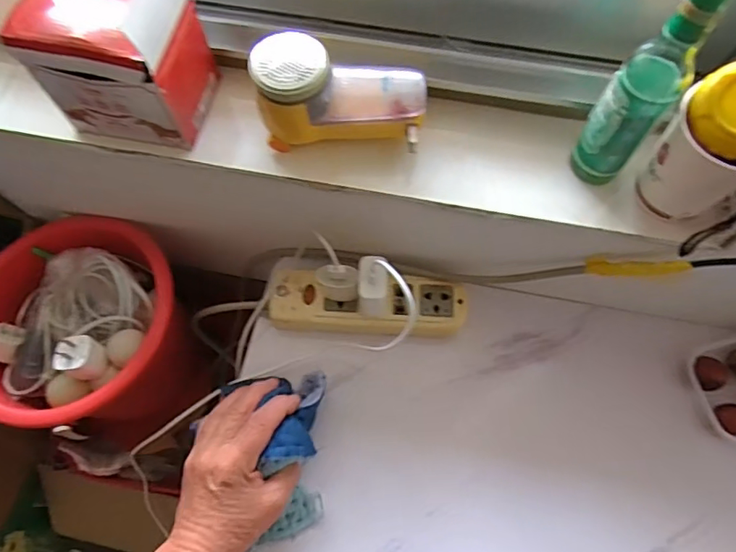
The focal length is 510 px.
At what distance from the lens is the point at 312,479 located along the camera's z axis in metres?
0.46

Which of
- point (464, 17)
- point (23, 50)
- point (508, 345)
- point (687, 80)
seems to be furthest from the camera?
point (508, 345)

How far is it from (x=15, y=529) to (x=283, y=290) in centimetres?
58.2

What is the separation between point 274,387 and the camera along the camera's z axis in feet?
1.50

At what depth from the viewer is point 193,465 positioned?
40.5 centimetres

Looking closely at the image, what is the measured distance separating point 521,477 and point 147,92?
1.433 ft

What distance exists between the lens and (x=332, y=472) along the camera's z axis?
46.1 cm

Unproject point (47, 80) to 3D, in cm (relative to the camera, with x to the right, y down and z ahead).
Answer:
(-23.0, -14.0, 36.8)

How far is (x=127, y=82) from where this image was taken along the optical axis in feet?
1.13

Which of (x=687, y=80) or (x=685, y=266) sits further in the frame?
(x=685, y=266)

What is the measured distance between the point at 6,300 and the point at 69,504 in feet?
0.98

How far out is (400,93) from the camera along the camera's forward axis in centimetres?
38.3

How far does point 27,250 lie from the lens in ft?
1.81

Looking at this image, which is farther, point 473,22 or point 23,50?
point 473,22

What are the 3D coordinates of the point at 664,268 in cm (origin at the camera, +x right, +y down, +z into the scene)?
(22.7, -0.6, 39.3)

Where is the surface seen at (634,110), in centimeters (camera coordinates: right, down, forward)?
(17.2, -10.6, 33.1)

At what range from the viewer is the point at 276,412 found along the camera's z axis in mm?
421

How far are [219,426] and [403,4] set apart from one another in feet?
1.27

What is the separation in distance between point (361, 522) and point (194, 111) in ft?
1.22

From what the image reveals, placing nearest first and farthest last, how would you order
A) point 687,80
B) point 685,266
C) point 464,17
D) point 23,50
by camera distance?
point 687,80
point 23,50
point 685,266
point 464,17

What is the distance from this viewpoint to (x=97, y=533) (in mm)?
675

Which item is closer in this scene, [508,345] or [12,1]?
[12,1]

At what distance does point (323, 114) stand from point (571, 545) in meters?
0.41
